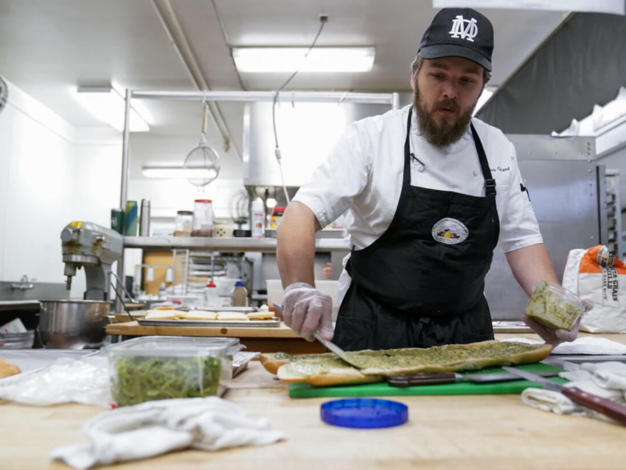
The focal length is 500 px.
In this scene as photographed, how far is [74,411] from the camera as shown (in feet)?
2.90

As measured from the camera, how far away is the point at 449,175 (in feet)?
5.57

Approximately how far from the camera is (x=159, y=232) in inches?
439

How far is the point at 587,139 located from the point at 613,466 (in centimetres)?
321

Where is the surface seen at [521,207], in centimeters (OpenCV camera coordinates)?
(76, -10, 180)

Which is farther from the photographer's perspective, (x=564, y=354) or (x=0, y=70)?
(x=0, y=70)

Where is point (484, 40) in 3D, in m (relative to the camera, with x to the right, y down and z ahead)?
(0.53, -0.60, 1.54)

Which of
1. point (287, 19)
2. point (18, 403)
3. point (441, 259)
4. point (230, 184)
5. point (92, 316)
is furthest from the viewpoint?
point (230, 184)

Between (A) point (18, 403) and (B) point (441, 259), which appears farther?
(B) point (441, 259)

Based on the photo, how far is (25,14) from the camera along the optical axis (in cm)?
444

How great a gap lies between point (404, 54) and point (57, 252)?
5.45 meters

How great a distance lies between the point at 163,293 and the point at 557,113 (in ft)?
18.9

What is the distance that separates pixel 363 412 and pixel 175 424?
290 millimetres

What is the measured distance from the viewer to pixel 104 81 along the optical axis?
583 centimetres

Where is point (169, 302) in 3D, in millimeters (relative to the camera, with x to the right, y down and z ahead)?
(-1077, 504, 3735)

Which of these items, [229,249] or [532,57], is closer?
[229,249]

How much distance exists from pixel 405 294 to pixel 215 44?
13.7 feet

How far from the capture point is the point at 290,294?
1268mm

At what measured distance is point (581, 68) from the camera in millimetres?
3794

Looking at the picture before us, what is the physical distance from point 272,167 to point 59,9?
7.64 feet

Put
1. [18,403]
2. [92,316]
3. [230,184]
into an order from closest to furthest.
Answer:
[18,403], [92,316], [230,184]

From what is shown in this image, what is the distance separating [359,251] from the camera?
1676 millimetres

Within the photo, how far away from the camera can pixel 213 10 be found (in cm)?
437
